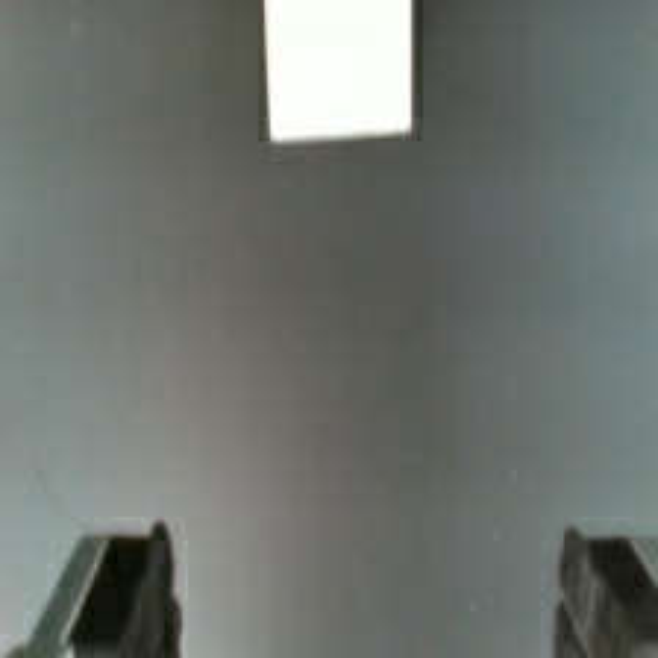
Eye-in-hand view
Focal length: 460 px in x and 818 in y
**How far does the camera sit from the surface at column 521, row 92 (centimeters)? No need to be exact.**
13 cm

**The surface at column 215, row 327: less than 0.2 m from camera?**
Yes

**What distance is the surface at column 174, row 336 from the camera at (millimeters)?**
144 mm

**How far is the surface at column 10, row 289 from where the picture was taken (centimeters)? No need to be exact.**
15 cm

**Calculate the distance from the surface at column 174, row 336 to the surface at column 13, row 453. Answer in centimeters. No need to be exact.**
6 cm

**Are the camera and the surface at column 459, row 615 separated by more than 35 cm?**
No

